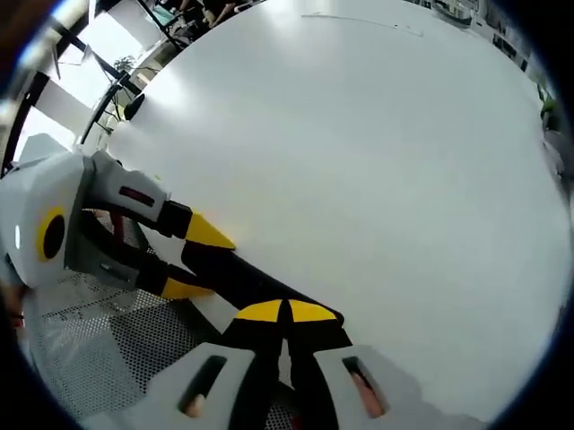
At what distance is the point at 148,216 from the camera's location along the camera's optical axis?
0.332ft

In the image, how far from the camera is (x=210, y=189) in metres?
0.185

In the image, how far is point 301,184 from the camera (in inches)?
6.16

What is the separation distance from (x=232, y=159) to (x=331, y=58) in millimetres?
202

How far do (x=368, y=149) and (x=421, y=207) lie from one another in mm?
68

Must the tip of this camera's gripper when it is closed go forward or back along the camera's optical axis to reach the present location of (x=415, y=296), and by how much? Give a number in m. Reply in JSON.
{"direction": "back", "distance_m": 0.019}

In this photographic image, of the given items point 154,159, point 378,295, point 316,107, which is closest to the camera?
point 378,295

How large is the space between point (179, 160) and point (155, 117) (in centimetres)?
20.5

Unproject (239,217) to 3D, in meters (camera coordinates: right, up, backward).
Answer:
(-0.041, -0.003, -0.166)

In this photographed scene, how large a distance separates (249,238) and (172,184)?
0.449 ft

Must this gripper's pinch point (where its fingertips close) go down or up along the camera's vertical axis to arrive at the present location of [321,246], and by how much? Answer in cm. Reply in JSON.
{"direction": "up", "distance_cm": 3.1}

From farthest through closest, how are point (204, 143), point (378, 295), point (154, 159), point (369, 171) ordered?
point (154, 159)
point (204, 143)
point (369, 171)
point (378, 295)

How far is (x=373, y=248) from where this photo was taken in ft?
0.420

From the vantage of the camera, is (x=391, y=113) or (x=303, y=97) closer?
(x=391, y=113)

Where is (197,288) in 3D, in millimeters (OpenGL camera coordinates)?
(-74, -62, -137)

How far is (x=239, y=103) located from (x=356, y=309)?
25.8 centimetres

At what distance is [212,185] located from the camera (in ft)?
0.607

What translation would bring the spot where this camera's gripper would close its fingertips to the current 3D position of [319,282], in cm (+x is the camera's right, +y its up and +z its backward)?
(1.4, 0.4, -0.5)

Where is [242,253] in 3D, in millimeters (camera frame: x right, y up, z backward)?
(-37, -34, -156)

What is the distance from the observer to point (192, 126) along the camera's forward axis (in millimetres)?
228

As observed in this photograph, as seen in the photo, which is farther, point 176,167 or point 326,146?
point 176,167

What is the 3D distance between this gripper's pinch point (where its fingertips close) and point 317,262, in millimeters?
25

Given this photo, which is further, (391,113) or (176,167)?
(176,167)

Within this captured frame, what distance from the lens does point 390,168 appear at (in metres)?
0.138

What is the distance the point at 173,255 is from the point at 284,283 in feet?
0.423

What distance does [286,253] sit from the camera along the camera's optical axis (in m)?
0.146

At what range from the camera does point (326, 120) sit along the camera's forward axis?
16.7cm
